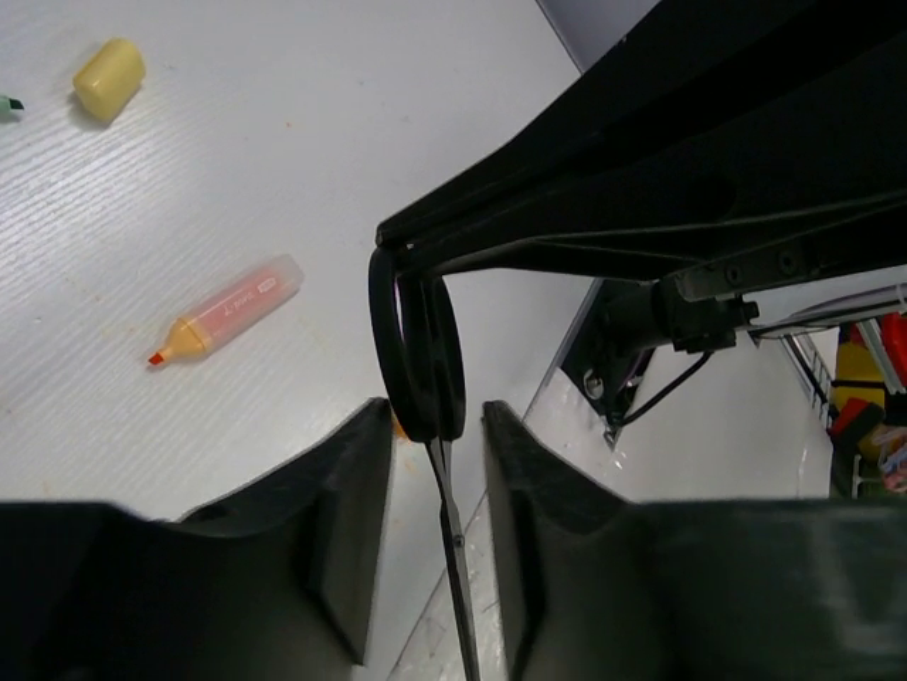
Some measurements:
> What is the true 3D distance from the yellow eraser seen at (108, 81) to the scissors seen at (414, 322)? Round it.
Around 27 centimetres.
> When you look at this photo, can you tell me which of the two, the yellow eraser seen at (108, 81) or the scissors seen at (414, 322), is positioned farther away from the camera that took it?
Looks like the yellow eraser.
